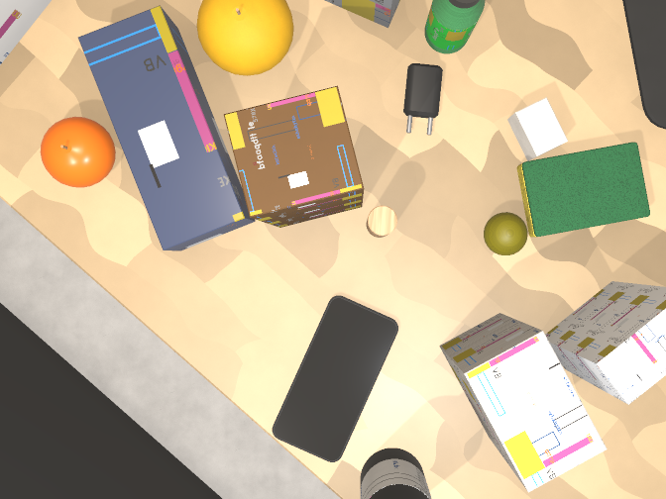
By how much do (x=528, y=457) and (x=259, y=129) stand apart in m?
0.299

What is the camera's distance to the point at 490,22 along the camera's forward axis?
72.5cm

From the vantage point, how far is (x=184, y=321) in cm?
73.2

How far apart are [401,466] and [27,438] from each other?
2.104 ft

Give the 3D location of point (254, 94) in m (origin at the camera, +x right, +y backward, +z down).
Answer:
(-0.073, -0.731, -0.144)

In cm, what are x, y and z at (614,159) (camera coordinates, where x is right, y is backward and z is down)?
(25.4, -69.2, -8.1)

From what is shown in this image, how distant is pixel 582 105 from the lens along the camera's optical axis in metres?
0.722

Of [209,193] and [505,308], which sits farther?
[505,308]

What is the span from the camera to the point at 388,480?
0.623 meters

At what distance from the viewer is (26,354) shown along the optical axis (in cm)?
131.3

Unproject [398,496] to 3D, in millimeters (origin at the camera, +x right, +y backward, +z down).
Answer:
(49, -584, 186)

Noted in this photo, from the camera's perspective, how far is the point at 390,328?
2.356 feet

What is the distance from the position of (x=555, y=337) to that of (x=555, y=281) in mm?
60

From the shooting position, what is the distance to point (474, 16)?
2.063 feet

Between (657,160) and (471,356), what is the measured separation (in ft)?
0.936

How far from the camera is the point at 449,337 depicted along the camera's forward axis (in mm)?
725

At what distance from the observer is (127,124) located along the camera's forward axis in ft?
2.179

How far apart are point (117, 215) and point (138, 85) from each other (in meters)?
0.133

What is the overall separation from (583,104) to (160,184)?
393 millimetres
